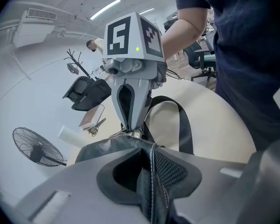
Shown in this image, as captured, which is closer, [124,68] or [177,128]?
[124,68]

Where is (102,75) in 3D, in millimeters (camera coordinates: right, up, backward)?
(-1540, 1466, -2844)

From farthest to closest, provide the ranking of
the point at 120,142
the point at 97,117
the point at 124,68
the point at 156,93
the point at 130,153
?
the point at 97,117, the point at 156,93, the point at 120,142, the point at 124,68, the point at 130,153

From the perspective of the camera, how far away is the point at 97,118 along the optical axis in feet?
1.549

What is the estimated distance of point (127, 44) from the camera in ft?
0.257

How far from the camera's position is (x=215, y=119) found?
14.5cm

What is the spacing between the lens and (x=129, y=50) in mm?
81

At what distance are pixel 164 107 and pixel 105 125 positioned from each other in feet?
1.045

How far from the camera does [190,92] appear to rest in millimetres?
235

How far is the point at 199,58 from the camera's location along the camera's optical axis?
76.1 centimetres

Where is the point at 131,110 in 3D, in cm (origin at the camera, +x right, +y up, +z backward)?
(-1.5, 0.3, -14.1)

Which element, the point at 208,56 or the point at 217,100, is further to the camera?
the point at 208,56

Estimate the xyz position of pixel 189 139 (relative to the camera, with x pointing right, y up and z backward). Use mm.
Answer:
(119, -67, -160)

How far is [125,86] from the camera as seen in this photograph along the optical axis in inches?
5.76

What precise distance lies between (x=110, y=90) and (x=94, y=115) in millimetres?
430

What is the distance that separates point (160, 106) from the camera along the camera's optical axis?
0.899 feet

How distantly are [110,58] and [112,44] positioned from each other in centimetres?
2.2

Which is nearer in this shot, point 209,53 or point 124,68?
point 124,68

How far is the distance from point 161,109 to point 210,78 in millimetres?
1431

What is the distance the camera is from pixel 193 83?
0.820ft

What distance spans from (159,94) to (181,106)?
11.8cm

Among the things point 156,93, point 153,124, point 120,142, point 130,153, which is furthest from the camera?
point 156,93

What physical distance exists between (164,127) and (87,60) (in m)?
3.694
